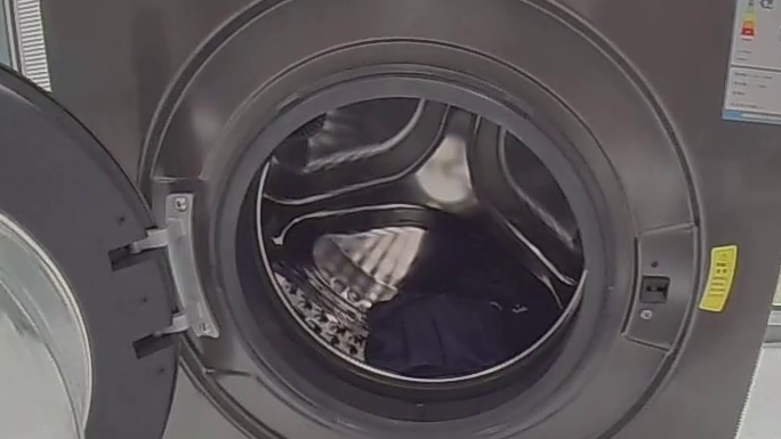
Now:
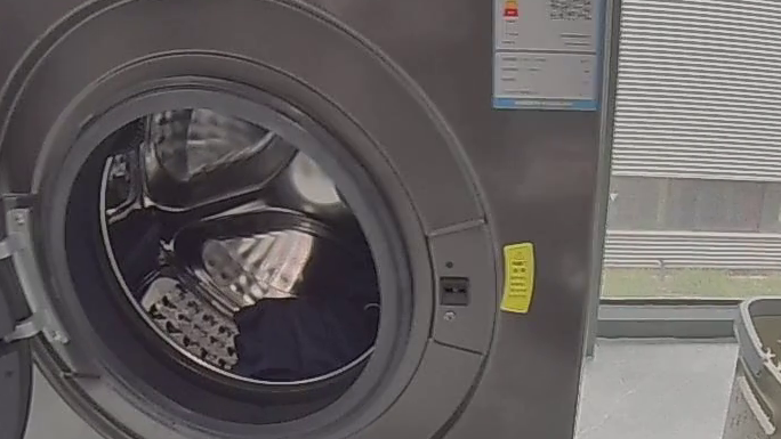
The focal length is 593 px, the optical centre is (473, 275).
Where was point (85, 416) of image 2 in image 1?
[227, 415]
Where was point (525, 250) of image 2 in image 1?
[730, 252]
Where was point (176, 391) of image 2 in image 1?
[329, 388]
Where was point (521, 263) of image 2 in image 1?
[724, 265]
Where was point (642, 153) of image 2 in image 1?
hidden
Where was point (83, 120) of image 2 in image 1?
[284, 101]
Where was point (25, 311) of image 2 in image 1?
[177, 305]
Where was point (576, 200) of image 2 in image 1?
[777, 208]
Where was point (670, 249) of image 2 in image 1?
hidden
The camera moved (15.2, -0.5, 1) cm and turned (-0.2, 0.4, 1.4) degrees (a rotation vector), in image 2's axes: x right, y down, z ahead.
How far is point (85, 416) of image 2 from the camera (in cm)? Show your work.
Match in image 1: (227, 415)
Lens distortion: too large to triangulate
Depth by eye ≈ 51.8 cm
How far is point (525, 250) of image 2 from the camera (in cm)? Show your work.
Match in image 1: (730, 252)
Lens distortion: too large to triangulate
Depth by eye ≈ 41.3 cm
